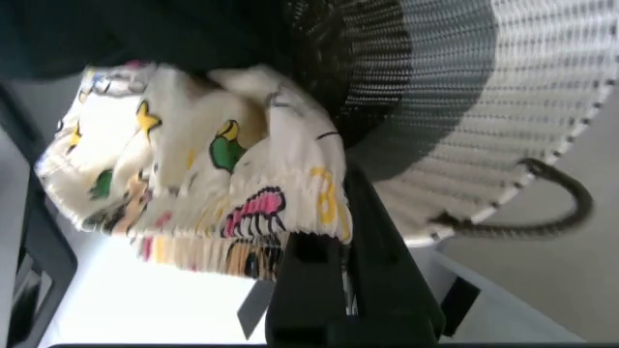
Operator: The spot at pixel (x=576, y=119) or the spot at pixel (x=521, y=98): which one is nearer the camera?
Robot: the spot at pixel (x=576, y=119)
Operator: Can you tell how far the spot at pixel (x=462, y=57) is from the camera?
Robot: 0.515 m
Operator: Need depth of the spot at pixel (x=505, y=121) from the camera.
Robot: 0.421 m
